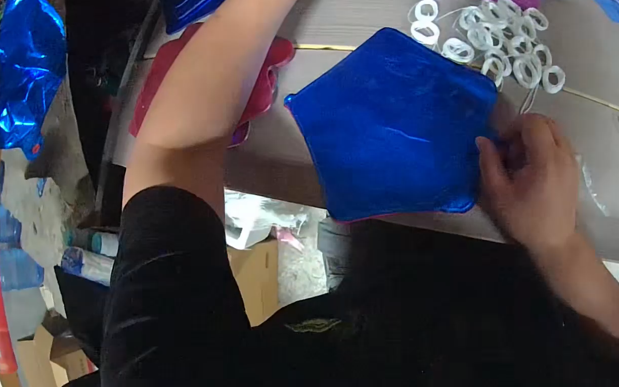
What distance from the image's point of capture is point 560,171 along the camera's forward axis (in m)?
0.200

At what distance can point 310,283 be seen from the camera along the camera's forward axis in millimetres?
1189

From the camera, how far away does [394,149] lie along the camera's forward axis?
1.098ft

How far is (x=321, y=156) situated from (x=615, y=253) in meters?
0.398

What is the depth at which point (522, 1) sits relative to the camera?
0.289m

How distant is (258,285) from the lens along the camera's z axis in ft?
3.316

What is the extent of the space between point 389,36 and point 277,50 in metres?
0.145

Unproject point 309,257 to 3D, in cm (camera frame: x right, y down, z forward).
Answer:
(-0.3, 24.7, 119.9)

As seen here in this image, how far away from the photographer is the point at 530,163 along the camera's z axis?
221 mm

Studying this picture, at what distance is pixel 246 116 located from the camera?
15.59 inches

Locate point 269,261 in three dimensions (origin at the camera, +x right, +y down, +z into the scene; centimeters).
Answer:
(-14.9, 24.3, 110.1)

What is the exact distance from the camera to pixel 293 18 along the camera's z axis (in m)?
0.395

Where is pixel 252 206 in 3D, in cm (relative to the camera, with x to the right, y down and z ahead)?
(-13.8, 3.0, 74.1)

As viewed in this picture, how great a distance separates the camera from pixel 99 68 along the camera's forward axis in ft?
3.605
